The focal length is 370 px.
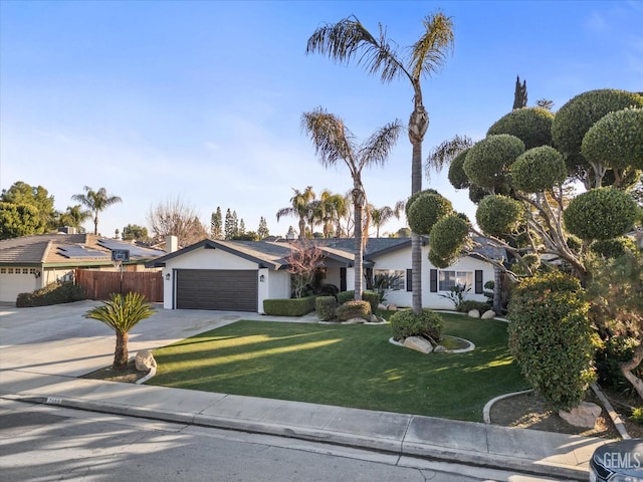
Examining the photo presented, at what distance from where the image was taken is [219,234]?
6162 centimetres

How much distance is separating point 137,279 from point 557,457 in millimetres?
22294

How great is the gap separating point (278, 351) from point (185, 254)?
1067 centimetres

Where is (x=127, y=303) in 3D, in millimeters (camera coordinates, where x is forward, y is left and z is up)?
(9711, 5104, -1648)

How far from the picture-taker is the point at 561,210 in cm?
881

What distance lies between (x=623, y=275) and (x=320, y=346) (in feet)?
26.0

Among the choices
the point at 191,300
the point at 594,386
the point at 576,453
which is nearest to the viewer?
the point at 576,453

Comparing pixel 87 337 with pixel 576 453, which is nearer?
pixel 576 453

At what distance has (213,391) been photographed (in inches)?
318

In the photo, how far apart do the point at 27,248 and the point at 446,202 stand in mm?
24927

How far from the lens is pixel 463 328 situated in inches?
558

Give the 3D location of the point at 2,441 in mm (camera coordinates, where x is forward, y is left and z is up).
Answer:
(5812, 5012, -3150)

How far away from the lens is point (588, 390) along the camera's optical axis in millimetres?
7020

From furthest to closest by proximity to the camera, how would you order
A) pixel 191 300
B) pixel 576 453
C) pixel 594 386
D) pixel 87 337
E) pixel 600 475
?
1. pixel 191 300
2. pixel 87 337
3. pixel 594 386
4. pixel 576 453
5. pixel 600 475

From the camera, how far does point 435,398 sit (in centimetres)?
759

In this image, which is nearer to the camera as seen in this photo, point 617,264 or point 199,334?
point 617,264

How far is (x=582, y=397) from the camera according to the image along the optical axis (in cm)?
633

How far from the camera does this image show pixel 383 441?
5859mm

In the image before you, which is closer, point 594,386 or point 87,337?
point 594,386

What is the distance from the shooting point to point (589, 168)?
958 cm

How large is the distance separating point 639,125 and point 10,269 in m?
29.3

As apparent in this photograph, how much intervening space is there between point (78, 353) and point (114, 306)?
290 centimetres

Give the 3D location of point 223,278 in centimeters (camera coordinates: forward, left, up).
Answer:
(1911, 506, -195)
